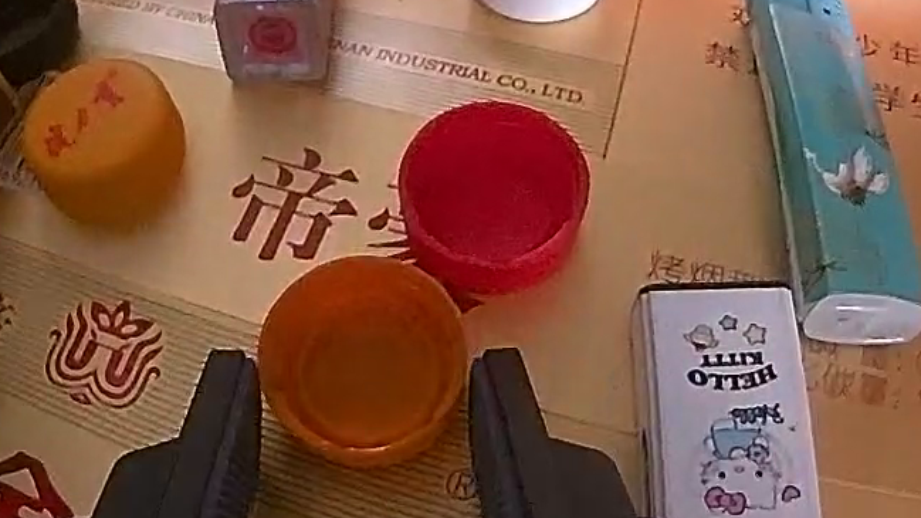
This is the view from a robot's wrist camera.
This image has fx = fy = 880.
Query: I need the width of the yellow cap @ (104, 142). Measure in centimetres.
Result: 2.9
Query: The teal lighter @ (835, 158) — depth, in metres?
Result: 0.135
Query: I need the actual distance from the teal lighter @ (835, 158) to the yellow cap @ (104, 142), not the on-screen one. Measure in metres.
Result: 0.127
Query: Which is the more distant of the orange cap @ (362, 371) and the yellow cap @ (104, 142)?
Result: yellow cap
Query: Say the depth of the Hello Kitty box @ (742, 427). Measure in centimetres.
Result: 10.9
